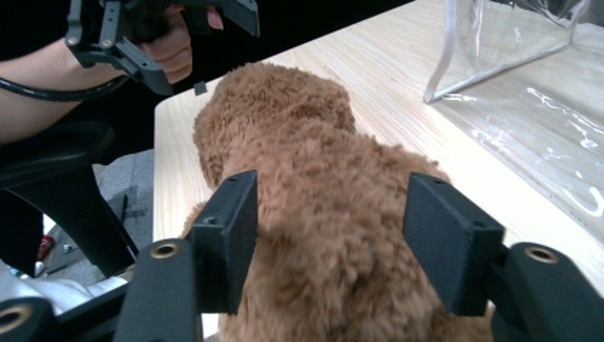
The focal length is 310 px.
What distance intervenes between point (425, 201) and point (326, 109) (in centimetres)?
15.5

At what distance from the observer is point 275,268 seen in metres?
0.126

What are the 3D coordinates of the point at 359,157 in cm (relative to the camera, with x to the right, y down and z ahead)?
(3.2, -0.8, 17.4)

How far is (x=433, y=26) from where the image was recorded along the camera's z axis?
1.672 ft

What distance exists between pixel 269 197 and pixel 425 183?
0.258 feet

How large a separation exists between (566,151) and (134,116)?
136.5cm

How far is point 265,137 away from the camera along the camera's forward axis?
0.195 m

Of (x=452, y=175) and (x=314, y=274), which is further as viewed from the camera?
(x=452, y=175)

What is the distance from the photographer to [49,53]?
0.316 m

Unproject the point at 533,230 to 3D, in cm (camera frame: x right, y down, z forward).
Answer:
(17.4, 4.5, 23.1)

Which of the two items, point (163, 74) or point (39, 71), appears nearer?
point (163, 74)

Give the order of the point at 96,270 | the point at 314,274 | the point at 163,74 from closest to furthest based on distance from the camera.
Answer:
1. the point at 314,274
2. the point at 163,74
3. the point at 96,270

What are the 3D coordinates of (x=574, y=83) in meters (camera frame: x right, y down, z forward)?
(0.295, -0.095, 0.332)

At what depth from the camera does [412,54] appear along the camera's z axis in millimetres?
459

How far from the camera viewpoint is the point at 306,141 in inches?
7.02

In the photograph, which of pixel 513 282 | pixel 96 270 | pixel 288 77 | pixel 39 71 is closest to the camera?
pixel 513 282

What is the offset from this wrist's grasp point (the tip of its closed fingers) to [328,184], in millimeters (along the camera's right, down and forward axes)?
(4, 0, 37)

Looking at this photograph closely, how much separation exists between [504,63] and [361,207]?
1.205 ft

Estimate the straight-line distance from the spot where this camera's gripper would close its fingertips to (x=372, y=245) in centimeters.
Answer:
3.4

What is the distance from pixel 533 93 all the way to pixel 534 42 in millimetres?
118

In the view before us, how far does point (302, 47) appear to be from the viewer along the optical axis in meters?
0.573

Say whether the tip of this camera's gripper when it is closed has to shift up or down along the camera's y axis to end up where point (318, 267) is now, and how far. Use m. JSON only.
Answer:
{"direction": "down", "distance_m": 0.030}

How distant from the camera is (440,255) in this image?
0.260ft

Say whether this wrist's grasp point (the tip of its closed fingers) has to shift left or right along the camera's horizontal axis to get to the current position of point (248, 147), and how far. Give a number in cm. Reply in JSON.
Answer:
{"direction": "left", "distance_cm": 4.3}

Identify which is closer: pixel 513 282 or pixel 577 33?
pixel 513 282

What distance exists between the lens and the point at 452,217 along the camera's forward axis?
0.075m

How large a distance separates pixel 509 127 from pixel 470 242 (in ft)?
0.990
